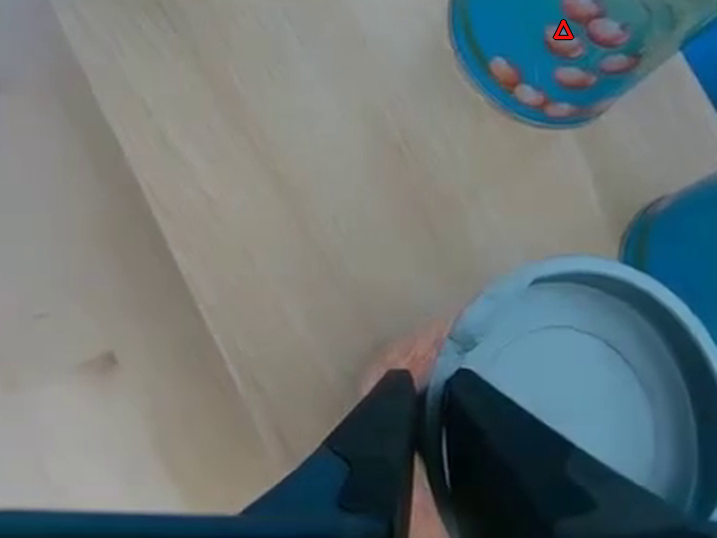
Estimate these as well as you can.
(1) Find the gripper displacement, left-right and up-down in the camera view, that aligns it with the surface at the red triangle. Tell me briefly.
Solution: About 0.041 metres right and 0.065 metres up.
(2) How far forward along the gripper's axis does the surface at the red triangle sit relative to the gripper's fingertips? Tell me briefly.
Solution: 0.078 metres in the pointing direction.
